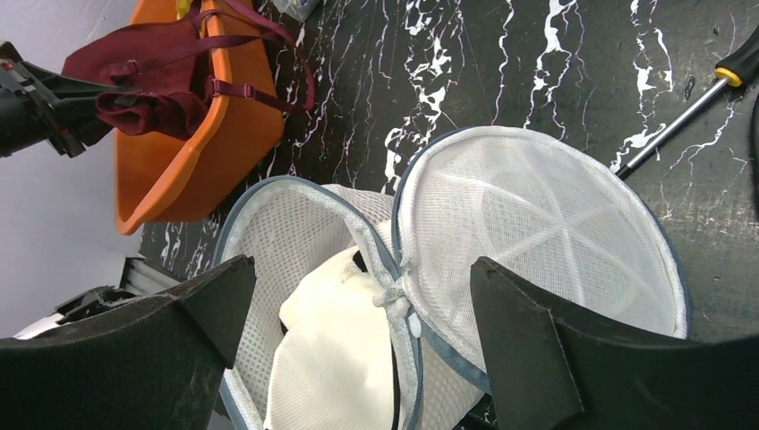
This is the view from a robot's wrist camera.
- Taking the gripper as zero, is the screwdriver at (736, 71)'s sideways error toward the camera's right or left?
[A] right
[B] left
- [A]
- If air were blown at the orange bin at (177, 175) from the photo's middle outward, which way would the orange bin at (177, 175) be pushed, left or right?
[A] left
[B] right
- [A]
- Where would you grab the screwdriver at (736, 71), its right or left side, to pull it in toward the middle of the image?
[A] left
[B] right
- [A]
